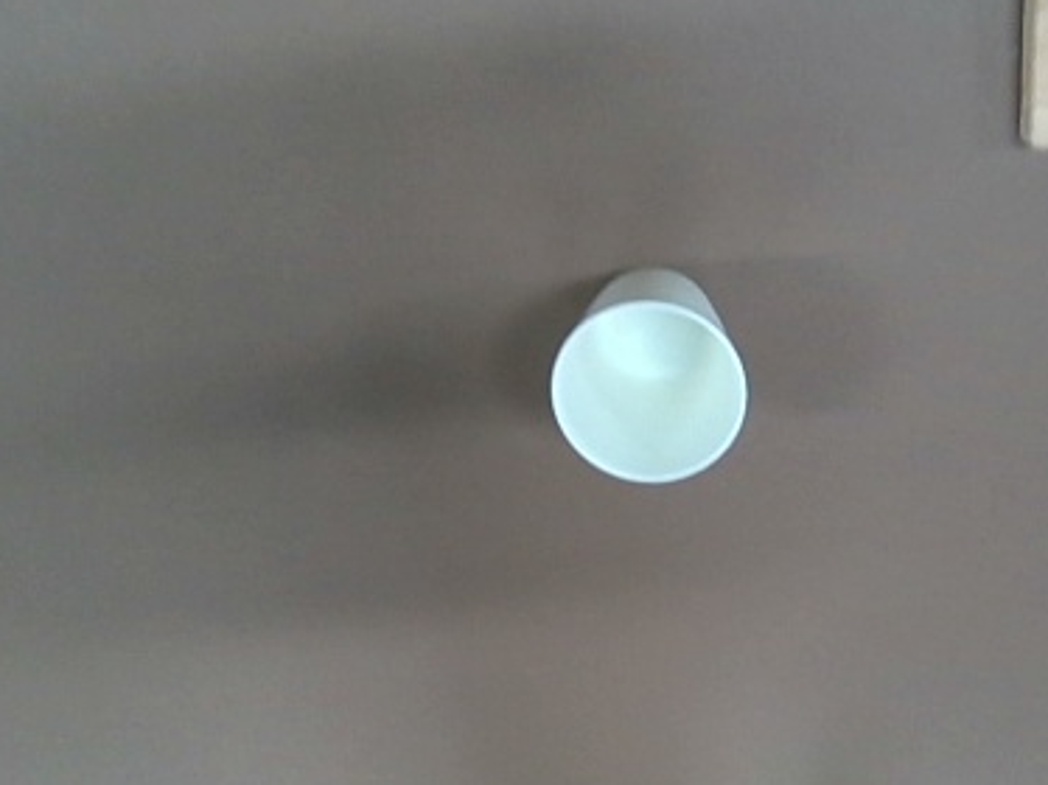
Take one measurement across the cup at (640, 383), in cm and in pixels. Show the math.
True size ≈ 8.2 cm
Endpoints: (562, 426), (728, 337)
Apparent size = sqrt((728 - 562)^2 + (426 - 337)^2) = 188 px
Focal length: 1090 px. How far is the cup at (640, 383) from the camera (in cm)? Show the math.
Distance = focal length * true size / apparent size = 1090 * 8.2 / 188 = 47.5 cm
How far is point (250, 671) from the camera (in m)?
0.582
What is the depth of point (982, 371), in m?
0.505
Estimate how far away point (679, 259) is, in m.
0.483
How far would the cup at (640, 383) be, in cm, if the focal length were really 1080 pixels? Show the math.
Distance = focal length * true size / apparent size = 1080 * 8.2 / 188 = 47.1 cm
